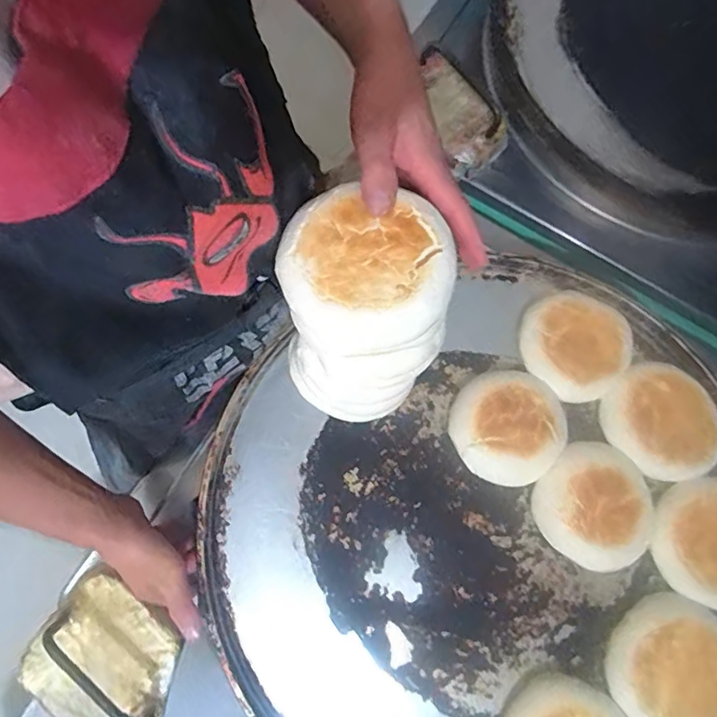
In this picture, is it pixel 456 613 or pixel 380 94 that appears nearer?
pixel 380 94

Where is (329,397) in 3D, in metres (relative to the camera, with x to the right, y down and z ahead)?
(-0.029, 0.037, 0.509)

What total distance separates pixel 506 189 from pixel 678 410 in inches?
12.71

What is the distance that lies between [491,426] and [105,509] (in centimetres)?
36.5

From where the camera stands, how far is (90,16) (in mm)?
199

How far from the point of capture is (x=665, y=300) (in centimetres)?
69.7

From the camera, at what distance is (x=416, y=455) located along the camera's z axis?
57.3cm

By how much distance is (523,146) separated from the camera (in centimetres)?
71.0

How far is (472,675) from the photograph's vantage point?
526 mm

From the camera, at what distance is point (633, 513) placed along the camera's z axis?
1.747 ft

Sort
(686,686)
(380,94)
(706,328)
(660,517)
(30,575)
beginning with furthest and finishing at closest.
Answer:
(30,575)
(706,328)
(660,517)
(686,686)
(380,94)

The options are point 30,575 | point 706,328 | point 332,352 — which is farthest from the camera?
point 30,575

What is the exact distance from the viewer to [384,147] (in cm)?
35.5

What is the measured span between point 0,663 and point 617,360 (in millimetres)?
1680

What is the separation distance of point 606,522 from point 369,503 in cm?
22.4

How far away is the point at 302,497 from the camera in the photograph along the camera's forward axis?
1.806 feet

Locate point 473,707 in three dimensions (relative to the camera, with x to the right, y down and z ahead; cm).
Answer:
(10.8, 33.3, 52.0)

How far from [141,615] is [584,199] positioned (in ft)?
2.300

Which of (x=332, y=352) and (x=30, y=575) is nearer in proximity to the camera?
(x=332, y=352)

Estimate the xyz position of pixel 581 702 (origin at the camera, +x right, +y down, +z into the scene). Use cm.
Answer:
(19.6, 30.6, 49.2)

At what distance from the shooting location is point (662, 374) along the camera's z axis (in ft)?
1.928

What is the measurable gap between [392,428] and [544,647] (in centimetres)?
25.9

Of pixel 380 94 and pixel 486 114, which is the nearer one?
pixel 380 94
